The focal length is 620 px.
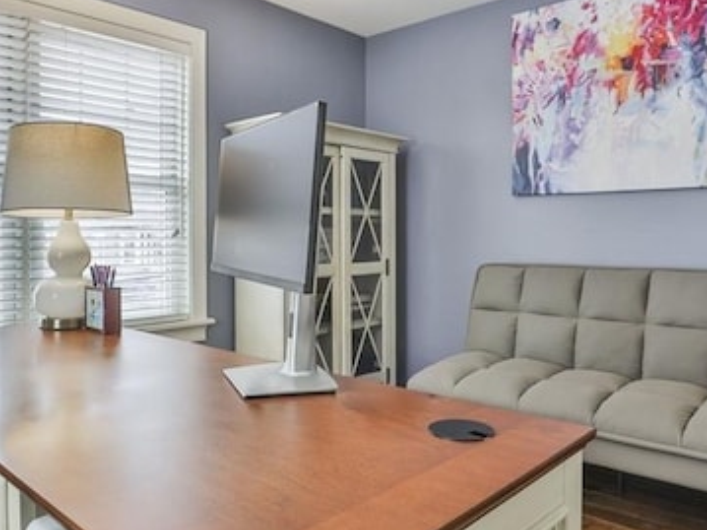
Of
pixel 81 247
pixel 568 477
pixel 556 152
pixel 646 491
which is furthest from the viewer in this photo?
pixel 556 152

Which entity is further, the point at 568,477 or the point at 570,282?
the point at 570,282

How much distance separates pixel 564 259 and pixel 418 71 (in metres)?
1.48

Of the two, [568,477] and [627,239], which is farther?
[627,239]

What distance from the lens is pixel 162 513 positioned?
72 centimetres

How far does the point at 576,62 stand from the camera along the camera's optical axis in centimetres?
314

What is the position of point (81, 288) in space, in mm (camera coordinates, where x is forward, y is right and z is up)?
(2047, -903, -77)

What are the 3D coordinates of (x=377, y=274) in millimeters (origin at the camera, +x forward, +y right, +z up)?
(3641, 137, -56)

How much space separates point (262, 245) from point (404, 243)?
2688mm

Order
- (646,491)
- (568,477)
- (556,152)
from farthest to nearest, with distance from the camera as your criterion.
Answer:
(556,152) > (646,491) > (568,477)

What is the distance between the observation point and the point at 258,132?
1.37 m

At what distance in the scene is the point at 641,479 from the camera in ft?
9.25

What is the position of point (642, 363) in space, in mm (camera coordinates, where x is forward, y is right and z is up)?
(2785, 1285, -436)

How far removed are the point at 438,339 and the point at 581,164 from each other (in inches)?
52.6

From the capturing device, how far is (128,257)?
2937 mm

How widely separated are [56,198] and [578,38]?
2584 millimetres

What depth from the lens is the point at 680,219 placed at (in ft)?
9.55

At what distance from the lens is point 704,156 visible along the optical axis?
9.16ft

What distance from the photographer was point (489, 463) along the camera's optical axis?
90 centimetres

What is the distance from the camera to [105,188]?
191cm

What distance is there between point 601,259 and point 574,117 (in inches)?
28.8

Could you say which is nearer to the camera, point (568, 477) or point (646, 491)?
point (568, 477)

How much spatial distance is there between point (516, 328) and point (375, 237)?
965 mm
